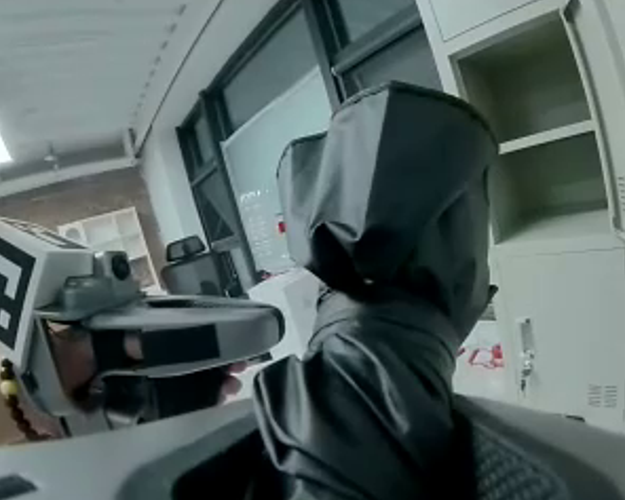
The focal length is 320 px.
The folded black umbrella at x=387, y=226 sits 0.1 metres from the camera.
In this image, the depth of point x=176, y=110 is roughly 3.6 metres.
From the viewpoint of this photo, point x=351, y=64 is 1.6 metres away.
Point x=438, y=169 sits 0.1 metres from the camera.
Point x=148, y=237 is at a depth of 4.5 metres.
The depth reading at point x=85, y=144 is 4.0 metres.
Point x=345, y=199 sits 0.1 metres from the camera.
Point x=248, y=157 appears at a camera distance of 2.9 metres.
